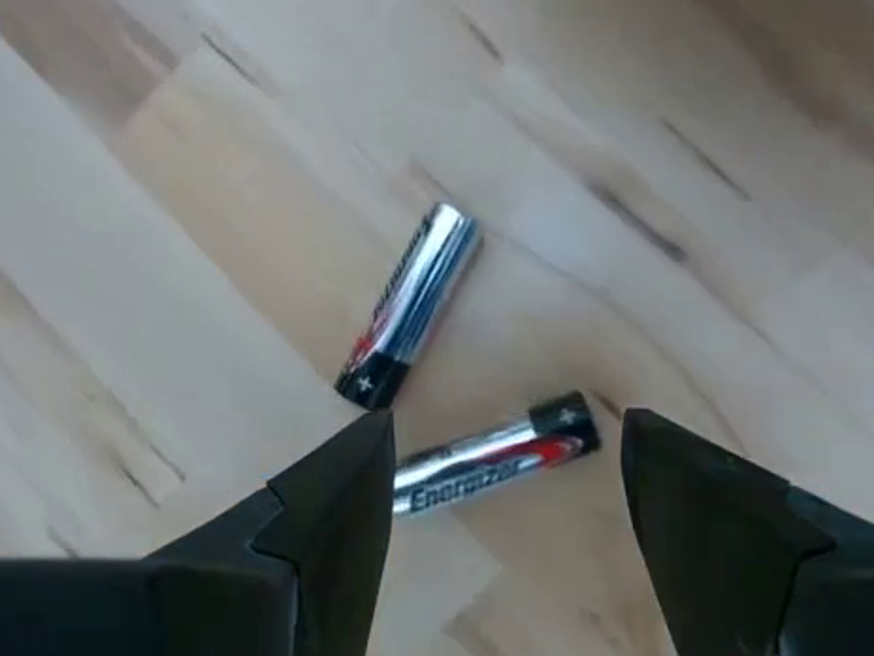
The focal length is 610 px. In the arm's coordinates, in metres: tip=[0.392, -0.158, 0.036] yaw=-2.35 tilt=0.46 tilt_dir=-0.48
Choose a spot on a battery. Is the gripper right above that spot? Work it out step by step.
Battery: at (485, 460)
Where the gripper would land: (514, 424)
Error right in the image ≈ -0.006 m
Error up in the image ≈ -0.008 m
Image right, in the arm's axes = (cos(yaw), sin(yaw)) = (cos(-2.35), sin(-2.35)) = (-0.703, -0.711)
Image up, in the arm's axes = (-sin(yaw), cos(yaw)) = (0.711, -0.703)
Move = error right * image right + error up * image up = -0.006 * (-0.703, -0.711) + (-0.008) * (0.711, -0.703) = (-0.001, 0.010) m
New position = tip + move = (0.392, -0.158) + (-0.001, 0.010) = (0.391, -0.148) m
Length of the move = sqrt((-0.001)^2 + 0.010^2) = 0.010 m
Lined up (within 0.02 m)? 0.010 < 0.02, so yes
